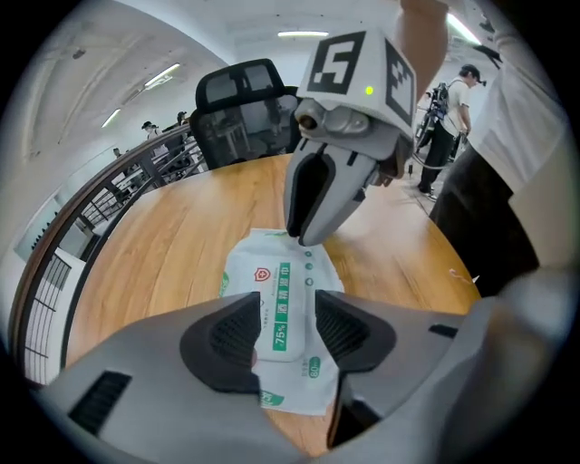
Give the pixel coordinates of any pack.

(281, 299)

